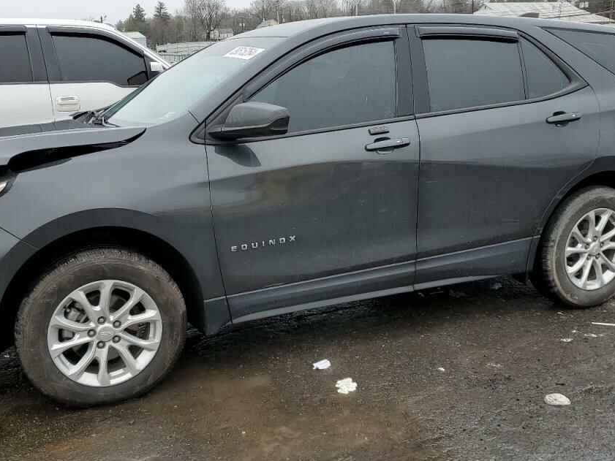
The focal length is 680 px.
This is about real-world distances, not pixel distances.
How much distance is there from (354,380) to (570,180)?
1974 mm

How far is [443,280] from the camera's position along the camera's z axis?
4202 millimetres

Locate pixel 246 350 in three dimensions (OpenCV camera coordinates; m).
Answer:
(-0.38, 0.75, 4.18)

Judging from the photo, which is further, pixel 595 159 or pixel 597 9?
pixel 597 9

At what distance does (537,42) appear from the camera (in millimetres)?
4494

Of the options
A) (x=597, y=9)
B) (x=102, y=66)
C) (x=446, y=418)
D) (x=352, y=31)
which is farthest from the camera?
(x=597, y=9)

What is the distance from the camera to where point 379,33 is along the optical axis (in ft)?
13.2

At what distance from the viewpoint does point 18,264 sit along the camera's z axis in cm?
312

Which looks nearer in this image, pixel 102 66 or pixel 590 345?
pixel 590 345

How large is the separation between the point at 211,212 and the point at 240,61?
3.13 ft

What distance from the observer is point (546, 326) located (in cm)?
450

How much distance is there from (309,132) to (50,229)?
57.0 inches

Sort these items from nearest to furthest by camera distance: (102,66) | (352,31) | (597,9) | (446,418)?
(446,418) < (352,31) < (102,66) < (597,9)

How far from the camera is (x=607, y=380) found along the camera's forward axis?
374 cm

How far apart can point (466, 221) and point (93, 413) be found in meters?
2.42

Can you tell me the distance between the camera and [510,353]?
4.09 metres

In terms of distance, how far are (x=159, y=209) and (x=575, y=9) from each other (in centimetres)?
8010

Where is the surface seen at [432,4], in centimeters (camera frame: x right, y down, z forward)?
(936, -1699, 5157)

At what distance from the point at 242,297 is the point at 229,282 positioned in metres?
0.12

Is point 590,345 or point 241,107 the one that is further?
point 590,345

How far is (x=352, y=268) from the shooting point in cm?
388

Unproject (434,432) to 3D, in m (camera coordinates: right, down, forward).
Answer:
(0.60, 0.96, 3.20)

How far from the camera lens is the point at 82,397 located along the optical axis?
3339mm
